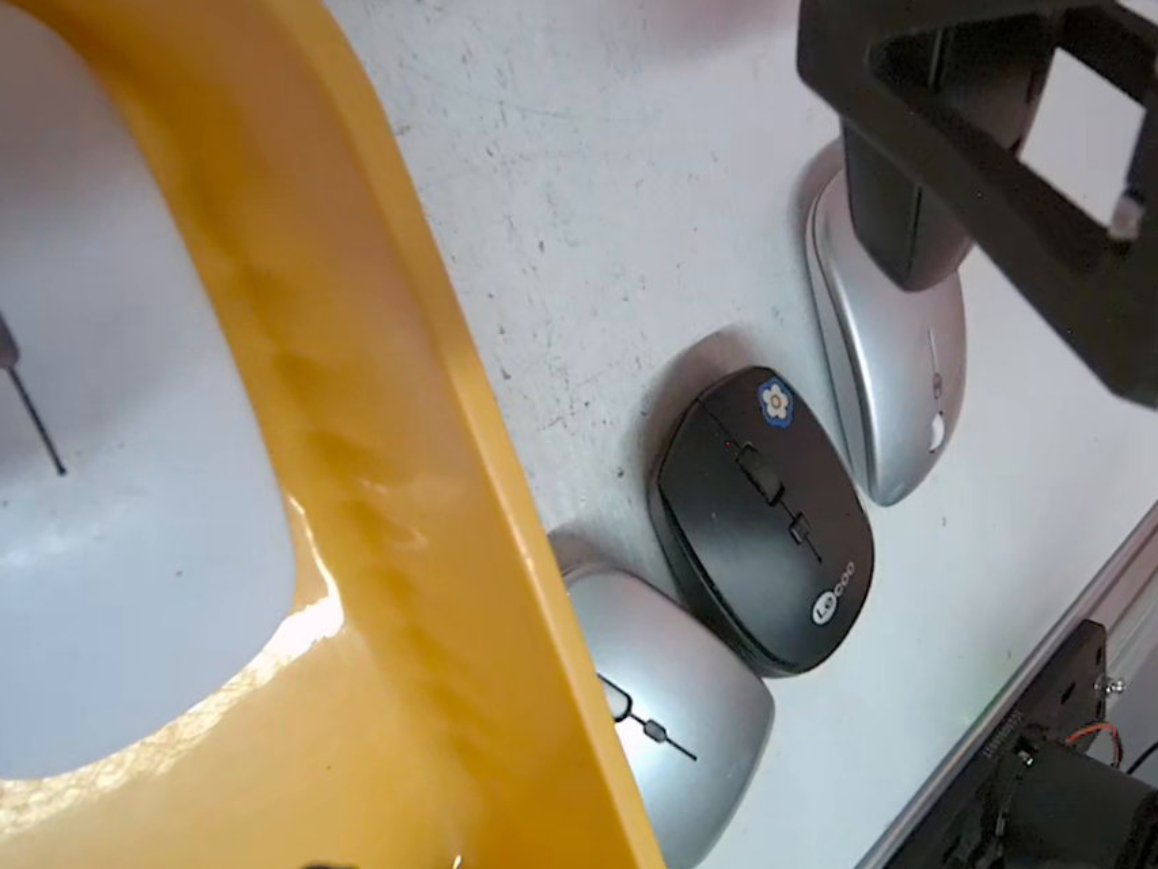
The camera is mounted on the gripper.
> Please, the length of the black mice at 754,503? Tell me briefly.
Somewhere around 84 millimetres.
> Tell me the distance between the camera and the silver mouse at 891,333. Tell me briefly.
Around 275 millimetres.
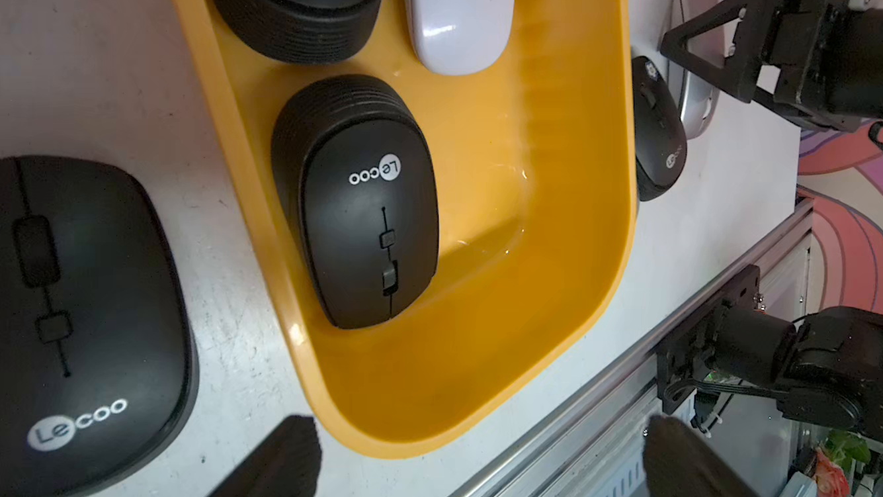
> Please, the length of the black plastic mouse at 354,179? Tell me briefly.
Somewhere around 95 millimetres.
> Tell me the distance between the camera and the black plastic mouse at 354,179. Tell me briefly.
Around 159 millimetres.
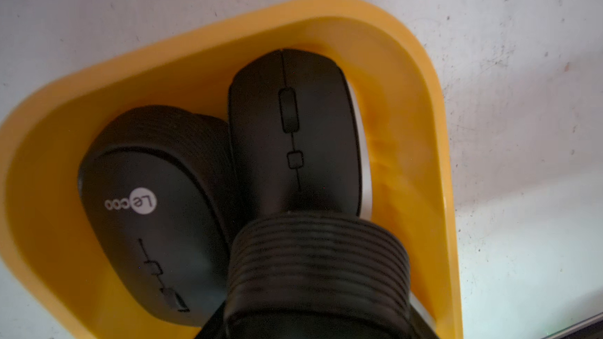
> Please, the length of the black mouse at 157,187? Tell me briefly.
Somewhere around 89 millimetres.
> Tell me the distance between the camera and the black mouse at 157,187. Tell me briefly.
Around 82 millimetres.
